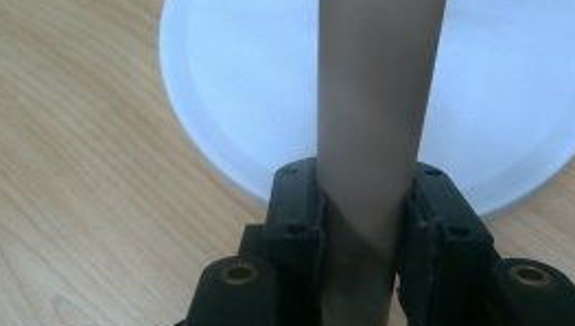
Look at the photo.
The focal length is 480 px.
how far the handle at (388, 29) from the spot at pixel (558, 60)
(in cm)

17.4

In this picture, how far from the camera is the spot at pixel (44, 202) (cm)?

21.2

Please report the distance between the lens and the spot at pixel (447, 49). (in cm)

21.2

